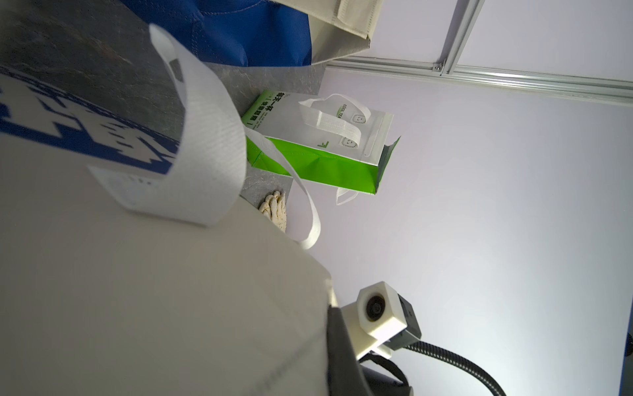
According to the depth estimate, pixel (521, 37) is 54.7 cm from the camera.
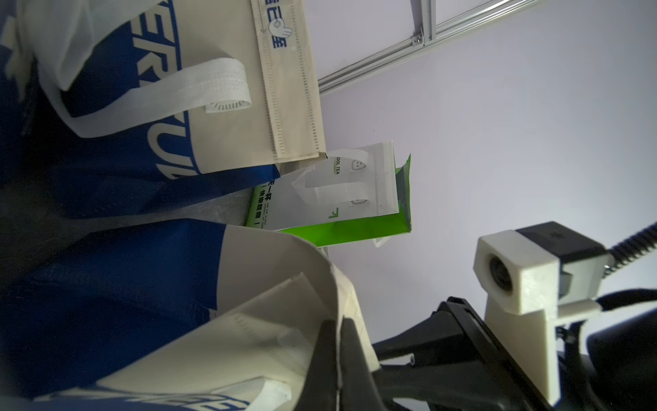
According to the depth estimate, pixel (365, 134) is 72.5 cm from the camera.
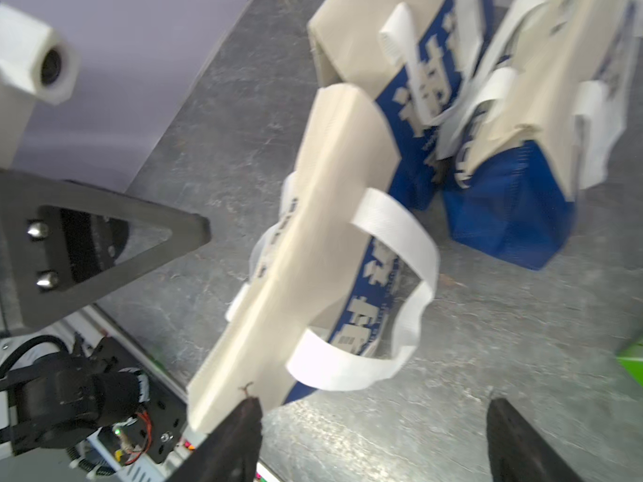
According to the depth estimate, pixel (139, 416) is 48.2 cm from the camera.
